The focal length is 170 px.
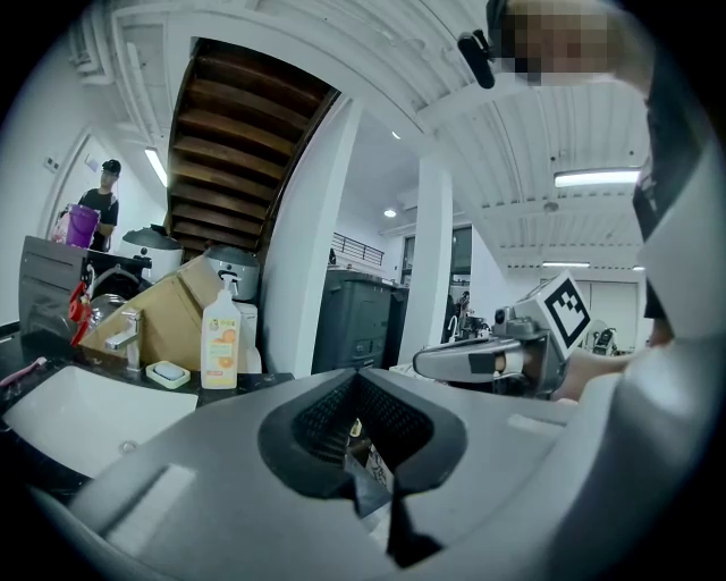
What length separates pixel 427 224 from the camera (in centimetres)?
135.8

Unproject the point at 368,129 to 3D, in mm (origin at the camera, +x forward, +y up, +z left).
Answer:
(1745, 2054, -82)

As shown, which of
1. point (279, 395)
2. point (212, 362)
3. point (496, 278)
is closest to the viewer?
point (279, 395)

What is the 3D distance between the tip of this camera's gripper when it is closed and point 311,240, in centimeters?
89.9

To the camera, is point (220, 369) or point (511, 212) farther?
point (511, 212)

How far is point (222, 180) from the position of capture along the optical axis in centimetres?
131.6

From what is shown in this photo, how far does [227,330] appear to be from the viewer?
0.36m

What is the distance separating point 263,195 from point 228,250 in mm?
791

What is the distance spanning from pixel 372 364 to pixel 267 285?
4.960ft

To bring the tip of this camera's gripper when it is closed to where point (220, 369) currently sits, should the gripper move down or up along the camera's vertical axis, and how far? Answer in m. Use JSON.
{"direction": "down", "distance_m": 0.156}

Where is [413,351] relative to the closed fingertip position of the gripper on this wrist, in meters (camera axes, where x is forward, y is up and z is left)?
(1.142, -0.434, -0.392)

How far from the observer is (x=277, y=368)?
1.08 meters

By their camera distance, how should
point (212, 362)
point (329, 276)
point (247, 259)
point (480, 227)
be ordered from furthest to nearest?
point (480, 227)
point (247, 259)
point (329, 276)
point (212, 362)

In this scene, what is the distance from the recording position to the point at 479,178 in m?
1.78

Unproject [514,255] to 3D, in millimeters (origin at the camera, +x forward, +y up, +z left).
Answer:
(3475, 830, -3888)

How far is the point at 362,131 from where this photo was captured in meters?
1.78

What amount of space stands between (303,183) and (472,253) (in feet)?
19.70

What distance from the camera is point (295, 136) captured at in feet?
4.11

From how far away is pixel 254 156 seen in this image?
129.2 centimetres

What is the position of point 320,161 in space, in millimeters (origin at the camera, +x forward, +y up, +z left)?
(1149, 999, 324)

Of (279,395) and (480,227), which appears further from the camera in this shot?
(480,227)

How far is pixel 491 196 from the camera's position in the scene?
204.4 cm

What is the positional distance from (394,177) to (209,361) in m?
3.26

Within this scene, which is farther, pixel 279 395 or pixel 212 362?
pixel 212 362

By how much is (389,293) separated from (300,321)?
2.442 feet

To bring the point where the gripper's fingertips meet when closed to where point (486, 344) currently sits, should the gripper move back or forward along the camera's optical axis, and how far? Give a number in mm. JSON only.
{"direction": "forward", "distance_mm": 31}

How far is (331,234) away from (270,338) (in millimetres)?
1059
